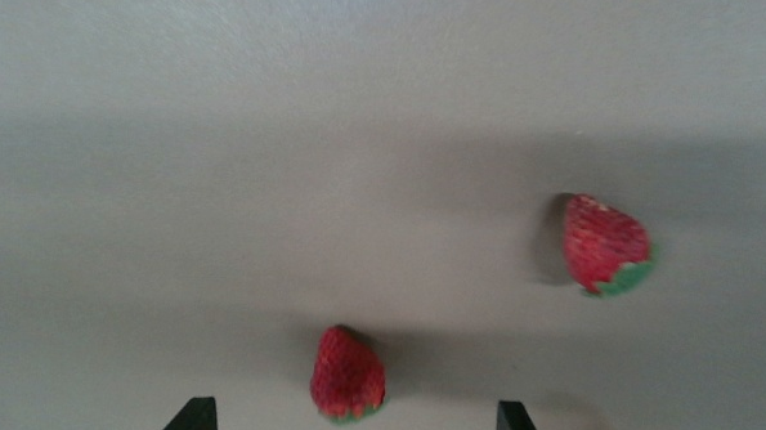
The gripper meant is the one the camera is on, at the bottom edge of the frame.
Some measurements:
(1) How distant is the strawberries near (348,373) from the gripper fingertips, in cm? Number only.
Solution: 3.9
